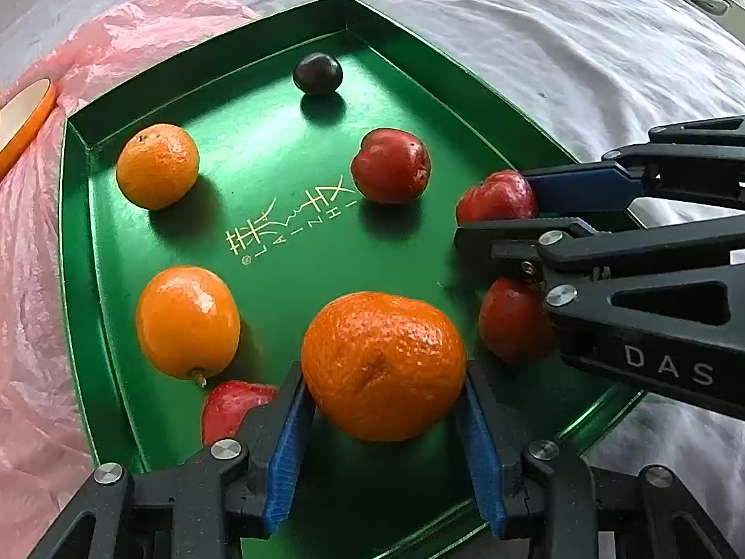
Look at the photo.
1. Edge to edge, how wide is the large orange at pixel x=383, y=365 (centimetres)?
4.3 cm
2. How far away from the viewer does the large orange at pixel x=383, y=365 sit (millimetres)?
92 mm
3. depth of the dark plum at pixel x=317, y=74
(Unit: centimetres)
21.0 cm
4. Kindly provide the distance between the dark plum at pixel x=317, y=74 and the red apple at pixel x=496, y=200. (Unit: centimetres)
13.4 cm
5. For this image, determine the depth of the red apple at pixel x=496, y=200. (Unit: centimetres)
14.2 cm
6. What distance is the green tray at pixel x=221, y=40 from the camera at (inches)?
9.0 in
